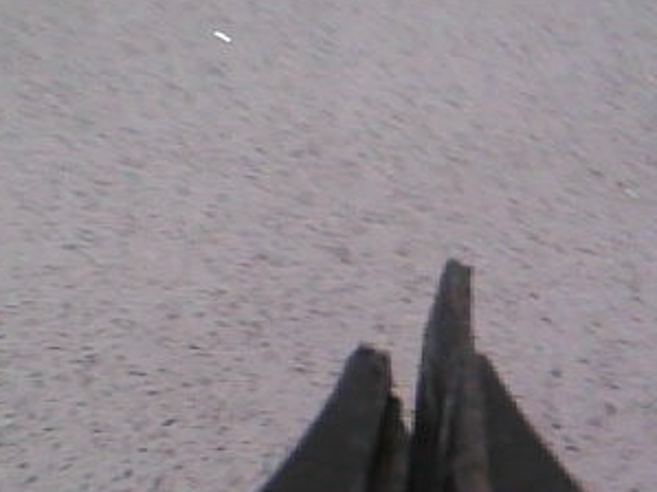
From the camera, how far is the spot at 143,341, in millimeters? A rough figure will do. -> The estimated depth of the spot at 143,341 from the camera is 346 mm.
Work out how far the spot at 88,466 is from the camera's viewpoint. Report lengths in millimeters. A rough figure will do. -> In camera coordinates, the spot at 88,466 has a depth of 311 mm.
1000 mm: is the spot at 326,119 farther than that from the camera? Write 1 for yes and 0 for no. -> 0
